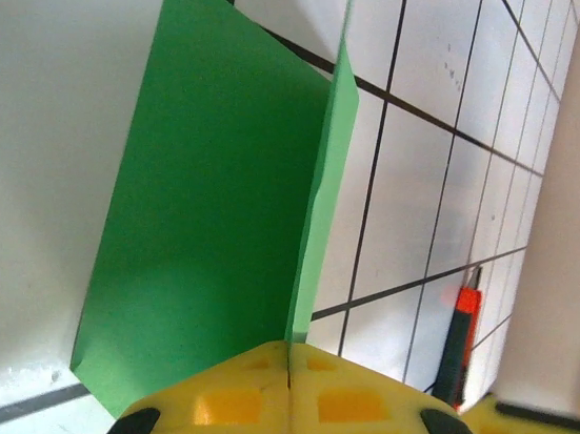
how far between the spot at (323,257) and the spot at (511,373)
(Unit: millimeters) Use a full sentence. distance from the spot at (323,257) to the spot at (511,373) is roughly 616 millimeters
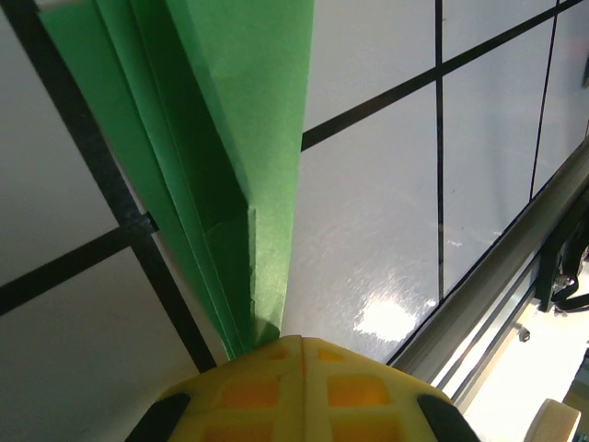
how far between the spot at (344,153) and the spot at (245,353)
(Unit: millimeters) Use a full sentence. distance from the spot at (344,153) to the spot at (245,353) is roughly 54 millimeters
